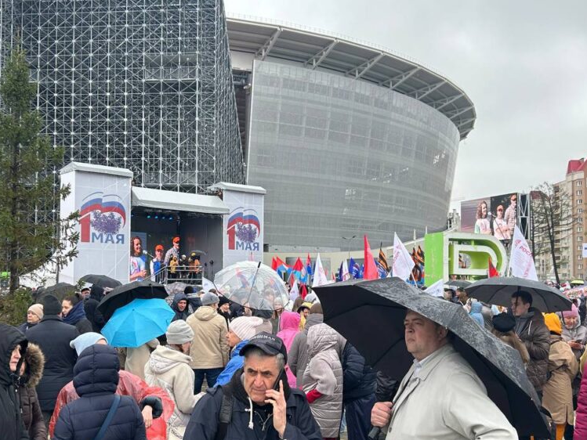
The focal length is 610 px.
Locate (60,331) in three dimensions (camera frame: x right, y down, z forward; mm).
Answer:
(-2255, 1081, 5761)

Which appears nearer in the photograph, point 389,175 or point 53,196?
point 53,196

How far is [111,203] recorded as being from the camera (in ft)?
100

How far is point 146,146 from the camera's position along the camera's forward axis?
127ft

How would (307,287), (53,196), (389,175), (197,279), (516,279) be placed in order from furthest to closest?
(389,175), (197,279), (307,287), (53,196), (516,279)

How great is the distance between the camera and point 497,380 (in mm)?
2554

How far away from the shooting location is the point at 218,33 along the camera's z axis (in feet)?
133

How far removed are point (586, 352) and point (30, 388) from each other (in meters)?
5.32

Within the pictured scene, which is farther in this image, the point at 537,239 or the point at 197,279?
the point at 537,239

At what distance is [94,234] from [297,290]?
1741 centimetres

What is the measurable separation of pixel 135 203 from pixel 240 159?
17.3 m

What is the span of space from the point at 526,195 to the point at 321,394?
51.1 m

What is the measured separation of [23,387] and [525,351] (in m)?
4.46

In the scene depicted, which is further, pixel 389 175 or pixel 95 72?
pixel 389 175

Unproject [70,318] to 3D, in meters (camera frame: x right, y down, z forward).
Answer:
(-2.73, 1.20, 7.28)

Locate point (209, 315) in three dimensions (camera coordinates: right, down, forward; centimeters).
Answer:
(-105, 120, 758)

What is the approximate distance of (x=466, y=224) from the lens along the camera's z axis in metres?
60.4

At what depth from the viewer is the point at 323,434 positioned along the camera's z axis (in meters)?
5.31

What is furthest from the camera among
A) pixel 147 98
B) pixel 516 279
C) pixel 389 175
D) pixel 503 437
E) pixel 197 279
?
pixel 389 175

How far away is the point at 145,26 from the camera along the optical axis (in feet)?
128

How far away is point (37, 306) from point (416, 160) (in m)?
62.2

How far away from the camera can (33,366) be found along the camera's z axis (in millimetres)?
3723

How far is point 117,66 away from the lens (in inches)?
1552
